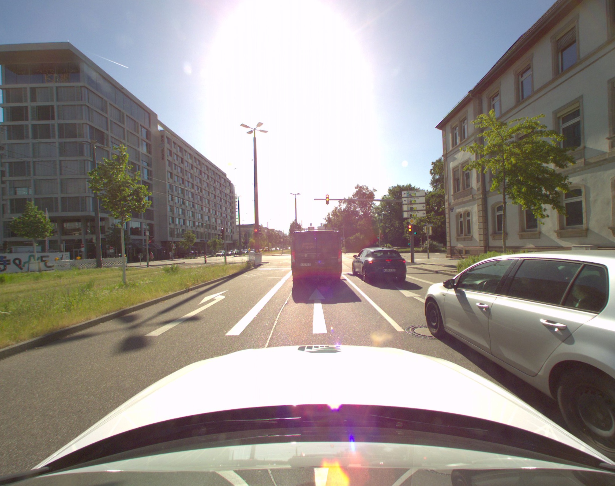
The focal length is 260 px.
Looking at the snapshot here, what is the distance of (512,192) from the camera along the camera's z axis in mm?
10514

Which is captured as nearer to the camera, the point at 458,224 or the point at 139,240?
the point at 458,224

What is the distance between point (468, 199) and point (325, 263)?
1580 cm

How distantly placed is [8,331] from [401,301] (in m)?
7.69

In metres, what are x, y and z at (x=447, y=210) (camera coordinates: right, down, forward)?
(12.63, -2.87, 23.00)

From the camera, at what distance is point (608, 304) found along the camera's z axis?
181cm

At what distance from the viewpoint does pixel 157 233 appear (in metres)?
63.9

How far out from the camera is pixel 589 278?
1983 millimetres

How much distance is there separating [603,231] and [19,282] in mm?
28561

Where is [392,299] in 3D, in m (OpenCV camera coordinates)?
(2.39, 1.57, 7.18)

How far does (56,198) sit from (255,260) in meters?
43.2

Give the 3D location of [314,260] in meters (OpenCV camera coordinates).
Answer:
(0.31, 0.70, 10.30)

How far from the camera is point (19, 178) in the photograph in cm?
4575

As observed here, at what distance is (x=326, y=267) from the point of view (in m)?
10.2

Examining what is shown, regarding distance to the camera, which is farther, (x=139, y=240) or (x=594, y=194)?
(x=139, y=240)

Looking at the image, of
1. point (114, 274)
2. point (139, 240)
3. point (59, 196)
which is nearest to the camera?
point (114, 274)

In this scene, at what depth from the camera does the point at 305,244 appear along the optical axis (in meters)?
10.3

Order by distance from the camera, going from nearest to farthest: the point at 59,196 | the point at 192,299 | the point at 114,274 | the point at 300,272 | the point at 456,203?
the point at 192,299 → the point at 300,272 → the point at 114,274 → the point at 456,203 → the point at 59,196

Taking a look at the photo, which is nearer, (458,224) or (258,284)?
(258,284)

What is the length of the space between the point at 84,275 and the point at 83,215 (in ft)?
119

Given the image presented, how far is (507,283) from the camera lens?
278 centimetres

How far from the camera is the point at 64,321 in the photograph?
5109mm

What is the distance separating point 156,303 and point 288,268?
1222 cm
